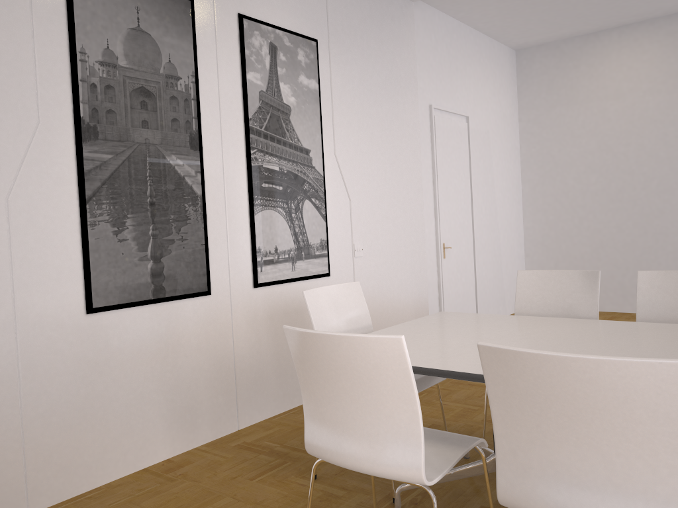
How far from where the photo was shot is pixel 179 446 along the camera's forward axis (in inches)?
132

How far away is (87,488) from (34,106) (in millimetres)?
1882

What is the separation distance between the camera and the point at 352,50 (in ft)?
15.6

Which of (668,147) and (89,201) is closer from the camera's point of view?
(89,201)

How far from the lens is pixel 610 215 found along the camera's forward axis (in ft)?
24.0

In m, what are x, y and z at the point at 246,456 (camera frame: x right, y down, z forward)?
(-0.51, 1.19, 3.26)

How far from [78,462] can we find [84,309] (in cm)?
75

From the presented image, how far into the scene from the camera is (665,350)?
7.19 feet

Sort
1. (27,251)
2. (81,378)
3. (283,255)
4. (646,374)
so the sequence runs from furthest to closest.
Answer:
(283,255) → (81,378) → (27,251) → (646,374)

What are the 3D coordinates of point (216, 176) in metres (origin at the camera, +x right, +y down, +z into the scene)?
(-0.76, -0.40, 3.61)

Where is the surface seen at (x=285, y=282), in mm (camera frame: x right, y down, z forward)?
(-372, 279, 4051)

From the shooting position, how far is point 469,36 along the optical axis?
22.4 feet

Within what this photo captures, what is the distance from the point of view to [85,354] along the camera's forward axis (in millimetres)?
2926

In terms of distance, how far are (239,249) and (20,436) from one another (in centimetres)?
159

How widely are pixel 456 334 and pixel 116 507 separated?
177 centimetres

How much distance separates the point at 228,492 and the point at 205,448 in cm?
65

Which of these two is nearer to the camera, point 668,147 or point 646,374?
point 646,374

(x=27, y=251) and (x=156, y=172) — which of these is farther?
(x=156, y=172)

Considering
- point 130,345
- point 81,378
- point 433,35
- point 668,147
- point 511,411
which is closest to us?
point 511,411

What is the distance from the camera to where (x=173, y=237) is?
333 cm

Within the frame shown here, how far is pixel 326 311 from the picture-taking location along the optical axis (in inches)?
120

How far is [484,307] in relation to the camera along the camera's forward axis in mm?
6959

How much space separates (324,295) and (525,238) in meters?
5.55
